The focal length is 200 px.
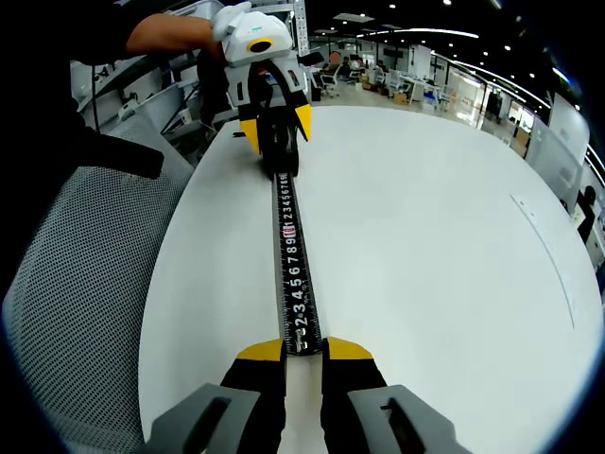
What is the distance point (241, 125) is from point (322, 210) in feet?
0.516

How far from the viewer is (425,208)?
20.4 centimetres

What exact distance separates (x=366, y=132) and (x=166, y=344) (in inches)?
17.27

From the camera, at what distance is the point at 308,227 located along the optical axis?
19.5cm

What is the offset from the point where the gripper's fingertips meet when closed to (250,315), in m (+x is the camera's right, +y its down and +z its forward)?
(-0.047, -0.004, 0.018)

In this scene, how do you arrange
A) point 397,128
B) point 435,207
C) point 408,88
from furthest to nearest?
point 408,88
point 397,128
point 435,207

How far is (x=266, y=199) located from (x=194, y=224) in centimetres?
9.2

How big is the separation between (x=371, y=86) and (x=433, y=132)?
15.142ft

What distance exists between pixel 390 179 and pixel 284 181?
0.456 feet

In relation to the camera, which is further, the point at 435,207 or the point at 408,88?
the point at 408,88

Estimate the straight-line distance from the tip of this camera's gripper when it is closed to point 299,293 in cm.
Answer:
2.9

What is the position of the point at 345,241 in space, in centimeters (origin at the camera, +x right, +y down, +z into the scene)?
(3.7, 0.1, 18.2)

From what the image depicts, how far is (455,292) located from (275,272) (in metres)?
0.164

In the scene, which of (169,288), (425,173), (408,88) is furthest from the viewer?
(408,88)

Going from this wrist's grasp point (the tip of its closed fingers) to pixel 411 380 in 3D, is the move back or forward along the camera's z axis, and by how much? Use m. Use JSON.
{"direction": "back", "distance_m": 0.023}

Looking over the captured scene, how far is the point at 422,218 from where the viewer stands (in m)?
0.195

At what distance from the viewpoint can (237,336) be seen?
0.133 metres

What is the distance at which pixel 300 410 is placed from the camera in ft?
0.321

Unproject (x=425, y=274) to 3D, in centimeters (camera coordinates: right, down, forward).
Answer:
(10.8, 3.1, 15.5)

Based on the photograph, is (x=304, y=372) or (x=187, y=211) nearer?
(x=304, y=372)

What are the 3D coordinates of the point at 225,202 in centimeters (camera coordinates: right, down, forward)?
(-9.9, -4.6, 22.9)

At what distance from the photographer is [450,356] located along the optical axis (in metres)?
0.108

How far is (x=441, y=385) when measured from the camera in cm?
9.5

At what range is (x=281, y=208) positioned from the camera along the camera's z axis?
0.198 m

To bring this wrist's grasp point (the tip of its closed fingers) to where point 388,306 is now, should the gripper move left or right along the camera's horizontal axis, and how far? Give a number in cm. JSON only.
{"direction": "right", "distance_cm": 6.1}

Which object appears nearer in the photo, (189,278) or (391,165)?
(189,278)

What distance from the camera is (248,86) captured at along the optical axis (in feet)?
0.623
